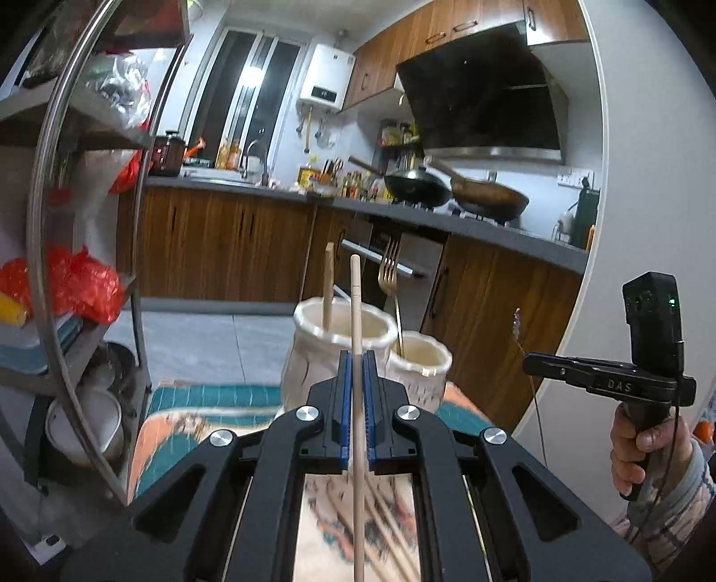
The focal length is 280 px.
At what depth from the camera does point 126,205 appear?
1067 mm

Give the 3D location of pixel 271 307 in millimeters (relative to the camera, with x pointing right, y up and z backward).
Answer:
(-529, -87, -1697)

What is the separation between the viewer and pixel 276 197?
147.2 centimetres

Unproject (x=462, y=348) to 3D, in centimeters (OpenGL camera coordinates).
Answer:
(27.7, -14.2, -66.1)

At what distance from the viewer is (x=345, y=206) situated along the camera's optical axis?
1223 millimetres

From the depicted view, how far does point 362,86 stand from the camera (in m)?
1.539

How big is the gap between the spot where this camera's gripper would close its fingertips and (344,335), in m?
0.124

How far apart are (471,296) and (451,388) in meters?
0.309

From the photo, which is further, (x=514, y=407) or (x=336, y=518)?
(x=514, y=407)

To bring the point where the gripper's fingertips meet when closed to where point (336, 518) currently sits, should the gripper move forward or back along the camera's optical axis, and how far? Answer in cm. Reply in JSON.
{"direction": "forward", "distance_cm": 4.7}

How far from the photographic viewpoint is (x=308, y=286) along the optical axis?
1.673 meters

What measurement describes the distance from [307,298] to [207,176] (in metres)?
1.161

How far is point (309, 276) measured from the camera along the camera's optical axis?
1.644 m

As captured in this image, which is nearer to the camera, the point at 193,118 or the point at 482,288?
the point at 482,288

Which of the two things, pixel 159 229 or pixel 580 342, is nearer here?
pixel 580 342

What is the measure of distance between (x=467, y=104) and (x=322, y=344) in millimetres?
1384

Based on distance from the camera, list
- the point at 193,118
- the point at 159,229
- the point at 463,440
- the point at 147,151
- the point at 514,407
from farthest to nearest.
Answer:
the point at 193,118
the point at 159,229
the point at 147,151
the point at 514,407
the point at 463,440

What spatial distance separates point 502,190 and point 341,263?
0.767m

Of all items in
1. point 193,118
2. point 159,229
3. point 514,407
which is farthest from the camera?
point 193,118

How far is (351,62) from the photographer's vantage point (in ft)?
5.373

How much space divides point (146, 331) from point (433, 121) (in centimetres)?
193.0

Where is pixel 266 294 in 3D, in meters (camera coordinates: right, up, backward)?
(-0.550, -0.007, -1.659)

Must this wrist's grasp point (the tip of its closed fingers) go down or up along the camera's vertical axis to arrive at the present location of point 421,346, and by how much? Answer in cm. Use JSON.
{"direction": "down", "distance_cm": 2.4}

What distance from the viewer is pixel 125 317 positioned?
119.8cm

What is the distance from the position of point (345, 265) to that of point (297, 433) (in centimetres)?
118.5

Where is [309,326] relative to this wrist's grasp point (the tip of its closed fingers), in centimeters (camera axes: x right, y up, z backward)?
(-3.1, 1.2, -6.2)

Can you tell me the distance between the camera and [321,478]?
0.219 metres
